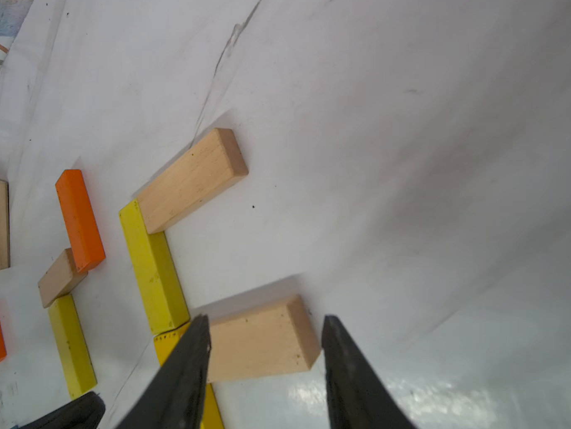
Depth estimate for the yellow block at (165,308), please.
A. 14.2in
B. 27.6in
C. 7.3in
C
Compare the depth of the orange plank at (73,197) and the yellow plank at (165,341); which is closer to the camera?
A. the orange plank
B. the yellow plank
B
